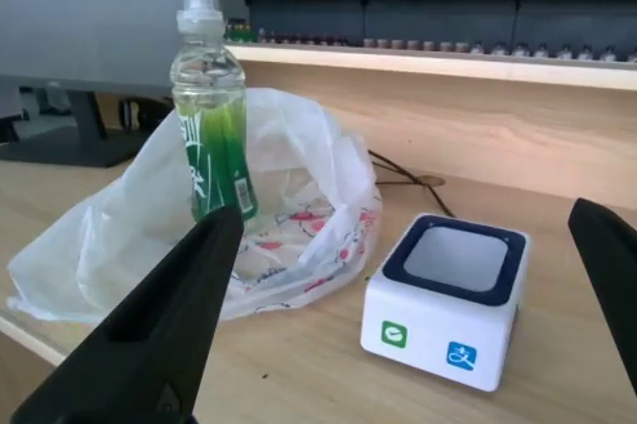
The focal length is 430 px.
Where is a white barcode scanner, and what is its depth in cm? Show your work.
Position in the image: (448, 299)
Opposite edges: (370, 279), (516, 315)
Size in pixels = √((516 - 370)² + (315 - 279)²) = 150 px
Real size ≈ 9.7 cm
Distance from the camera = focal length · real size / size in pixels = 430 · 9.7 / 150 = 27.8 cm
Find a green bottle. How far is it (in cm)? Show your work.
Position in the image: (213, 123)
Opposite edges: (178, 114), (246, 106)
Size in pixels = √((246 - 178)² + (114 - 106)²) = 68 px
Real size ≈ 6.3 cm
Distance from the camera = focal length · real size / size in pixels = 430 · 6.3 / 68 = 39.8 cm
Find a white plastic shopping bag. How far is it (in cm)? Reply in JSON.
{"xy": [306, 193], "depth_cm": 54.5}
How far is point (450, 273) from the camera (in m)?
0.30
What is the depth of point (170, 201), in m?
0.47
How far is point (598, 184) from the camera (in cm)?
56.1
